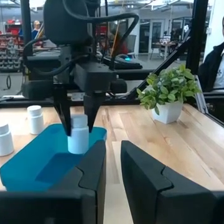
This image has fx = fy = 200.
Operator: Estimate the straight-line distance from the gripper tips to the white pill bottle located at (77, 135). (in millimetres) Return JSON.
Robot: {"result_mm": 265}
